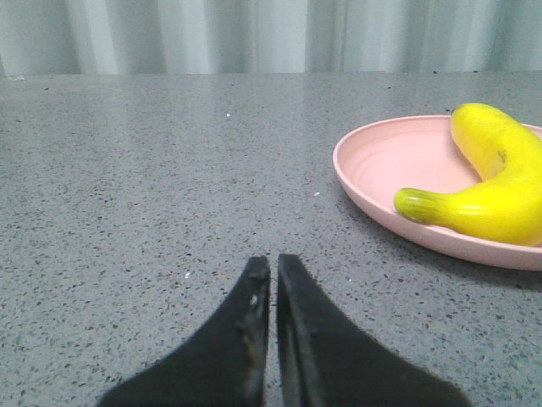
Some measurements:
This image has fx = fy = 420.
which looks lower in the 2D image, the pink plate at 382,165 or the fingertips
The fingertips are lower in the 2D image.
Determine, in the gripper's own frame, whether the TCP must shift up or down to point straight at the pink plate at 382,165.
Go down.
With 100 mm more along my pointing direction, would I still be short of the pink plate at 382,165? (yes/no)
yes
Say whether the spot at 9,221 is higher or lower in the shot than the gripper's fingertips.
In the shot, the spot at 9,221 appears higher than the gripper's fingertips.
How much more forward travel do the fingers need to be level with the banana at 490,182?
Estimated 11.3 cm.
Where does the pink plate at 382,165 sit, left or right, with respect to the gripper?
That's right.
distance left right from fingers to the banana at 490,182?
Looks like 11.9 cm right.
